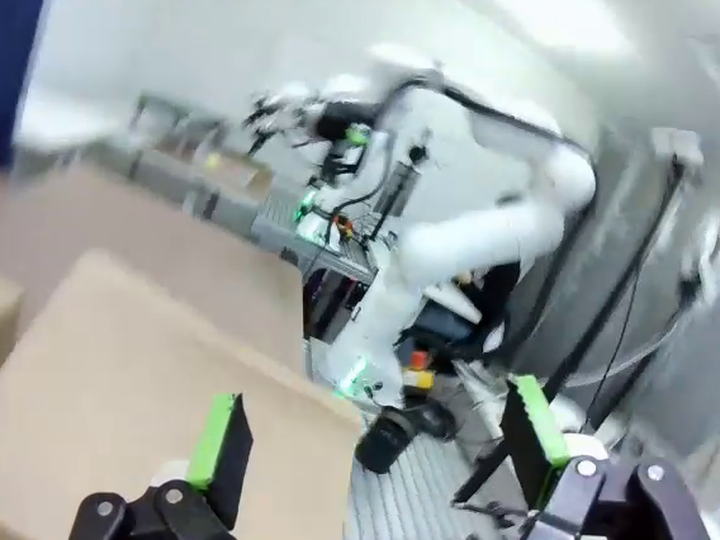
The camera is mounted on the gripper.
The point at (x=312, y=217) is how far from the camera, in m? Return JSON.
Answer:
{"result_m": 1.828}
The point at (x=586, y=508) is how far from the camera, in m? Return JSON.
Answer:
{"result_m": 0.074}
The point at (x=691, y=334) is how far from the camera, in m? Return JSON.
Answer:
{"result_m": 1.881}
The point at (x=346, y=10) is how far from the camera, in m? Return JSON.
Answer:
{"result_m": 2.888}
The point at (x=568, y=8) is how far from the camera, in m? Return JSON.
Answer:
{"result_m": 2.123}
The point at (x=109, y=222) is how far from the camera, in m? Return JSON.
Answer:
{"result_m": 0.721}
